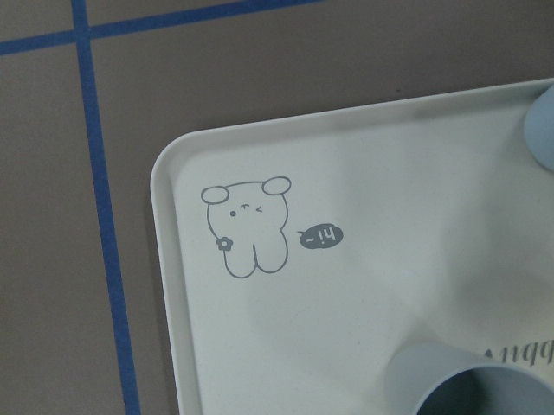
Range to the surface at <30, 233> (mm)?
The depth is 267 millimetres.

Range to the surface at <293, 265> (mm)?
The depth is 260 millimetres.

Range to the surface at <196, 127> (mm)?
The depth is 271 millimetres.

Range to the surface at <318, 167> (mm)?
The depth is 264 millimetres.

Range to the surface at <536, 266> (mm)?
The depth is 258 millimetres.

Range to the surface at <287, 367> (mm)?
The depth is 255 millimetres.

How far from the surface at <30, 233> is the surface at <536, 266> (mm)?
Estimated: 331 millimetres.

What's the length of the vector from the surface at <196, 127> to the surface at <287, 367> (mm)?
Best guess: 168 millimetres.

